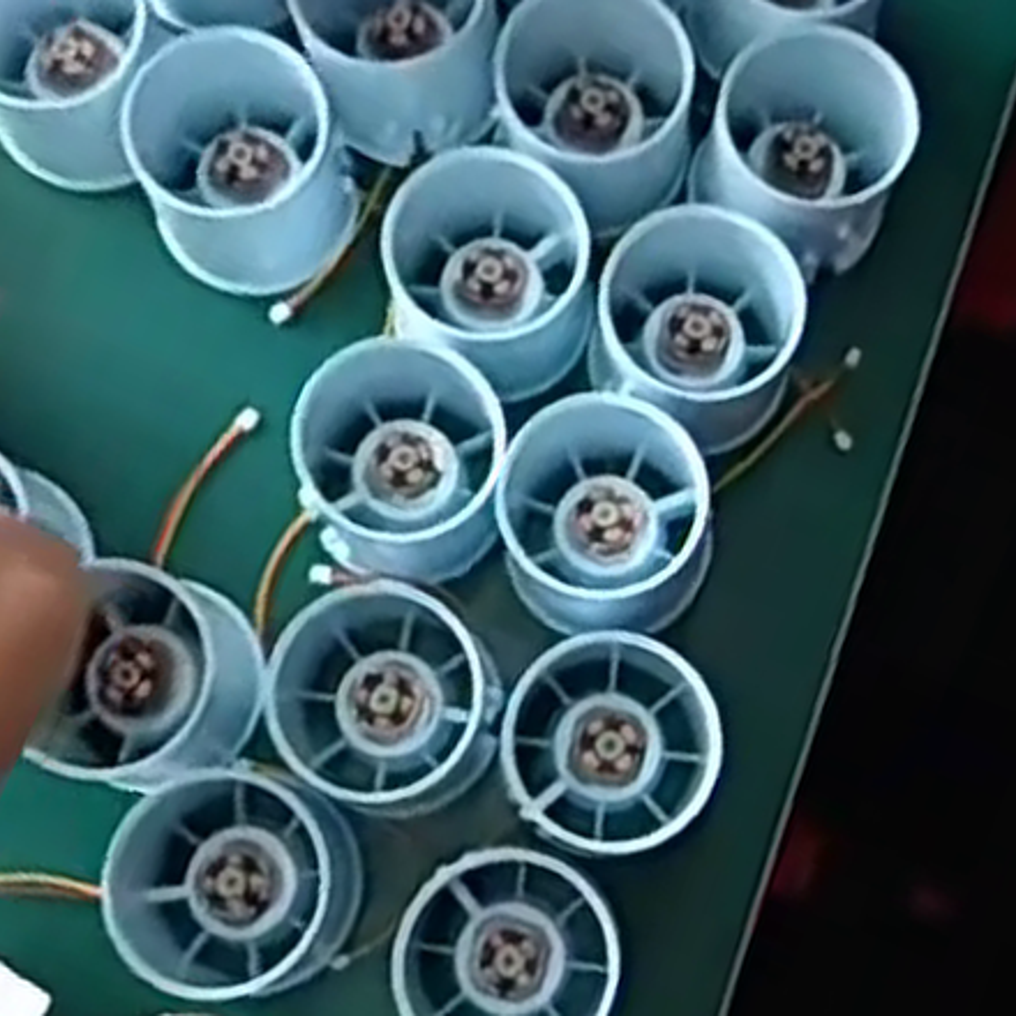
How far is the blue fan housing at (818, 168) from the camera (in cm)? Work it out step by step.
Endpoints: (883, 47), (792, 252)
True size: about 6.1 cm
Size in the image = sqrt((883 - 792)^2 + (252 - 47)^2) = 224 px
Focal length: about 1670 px
Depth = focal length * true size / size in the image = 1670 * 6.1 / 224 = 45.5 cm
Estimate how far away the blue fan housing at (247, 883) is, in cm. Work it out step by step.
Endpoints: (99, 880), (363, 880)
True size: about 6.4 cm
Size in the image = 363 - 99 = 264 px
Depth = focal length * true size / size in the image = 1670 * 6.4 / 264 = 40.5 cm
